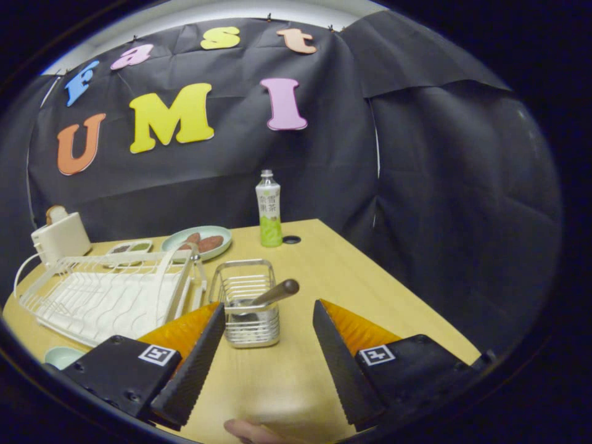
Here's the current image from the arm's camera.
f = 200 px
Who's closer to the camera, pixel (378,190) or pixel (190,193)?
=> pixel (190,193)
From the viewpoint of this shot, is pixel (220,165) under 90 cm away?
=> yes
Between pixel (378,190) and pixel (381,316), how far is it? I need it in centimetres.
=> 75.5 cm
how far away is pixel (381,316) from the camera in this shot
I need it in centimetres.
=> 24.1 cm
